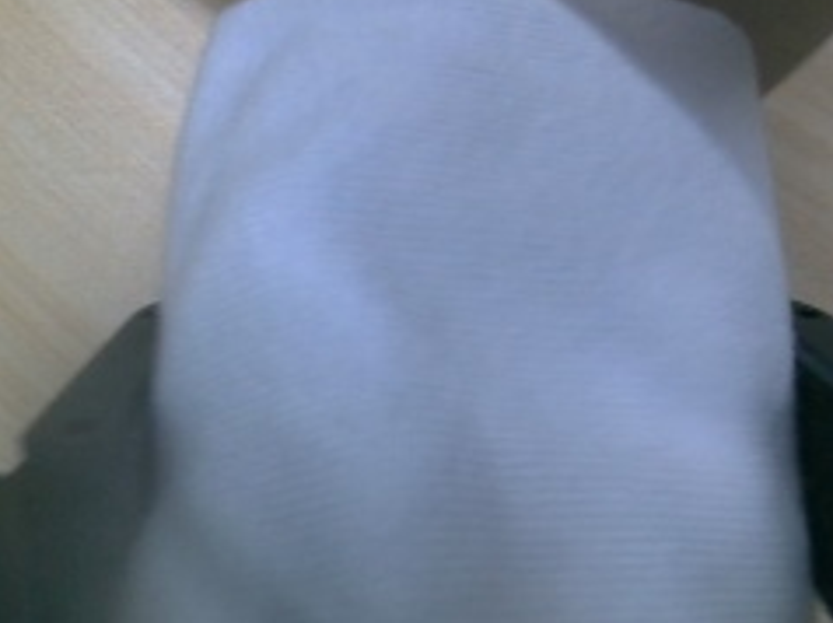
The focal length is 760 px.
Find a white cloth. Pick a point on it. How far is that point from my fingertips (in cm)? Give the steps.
Where the fingertips would meet: pixel (461, 337), depth: about 11.2 cm
White cloth: pixel (477, 523), depth: about 7.6 cm
Ahead = object depth - fingertip depth = 7.6 - 11.2 = -3.6 cm
Right of the fingertips: about -0.1 cm
Down from the fingertips: about 1.6 cm
Straight-line distance = sqrt(ahead^2 + right^2 + down^2) = sqrt((-3.6)^2 + (-0.1)^2 + 1.6^2) = 3.9 cm
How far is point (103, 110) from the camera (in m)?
0.119
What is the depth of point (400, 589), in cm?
7.4
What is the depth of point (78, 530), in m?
0.068
